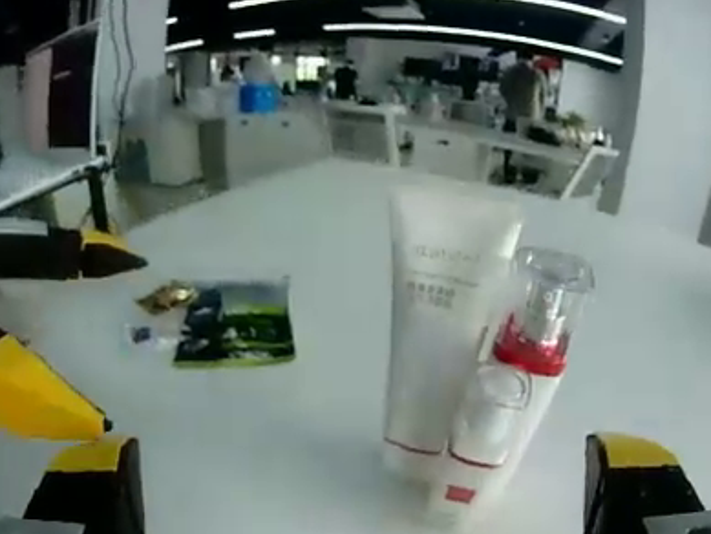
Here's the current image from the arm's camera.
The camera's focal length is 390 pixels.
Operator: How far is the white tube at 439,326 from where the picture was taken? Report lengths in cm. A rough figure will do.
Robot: It's about 19 cm away.
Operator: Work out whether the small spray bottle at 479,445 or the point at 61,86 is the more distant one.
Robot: Probably the point at 61,86.
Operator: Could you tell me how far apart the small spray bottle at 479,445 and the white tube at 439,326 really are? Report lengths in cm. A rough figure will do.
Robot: The distance is about 6 cm.
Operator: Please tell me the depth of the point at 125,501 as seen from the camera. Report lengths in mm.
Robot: Approximately 70 mm.
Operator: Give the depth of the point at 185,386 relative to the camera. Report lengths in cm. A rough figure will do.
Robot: Close to 30 cm.
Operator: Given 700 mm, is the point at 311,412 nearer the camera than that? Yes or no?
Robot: yes
